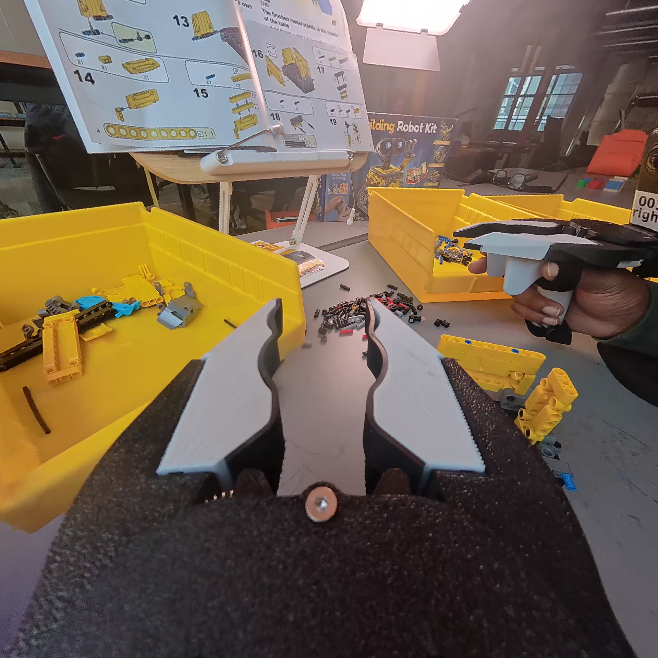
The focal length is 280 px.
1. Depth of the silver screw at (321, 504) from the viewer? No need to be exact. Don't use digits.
five centimetres
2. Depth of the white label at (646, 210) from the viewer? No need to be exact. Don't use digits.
twenty-five centimetres
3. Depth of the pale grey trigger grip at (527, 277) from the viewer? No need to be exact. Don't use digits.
twenty-six centimetres
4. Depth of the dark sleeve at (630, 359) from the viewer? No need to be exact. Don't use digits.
twenty-nine centimetres
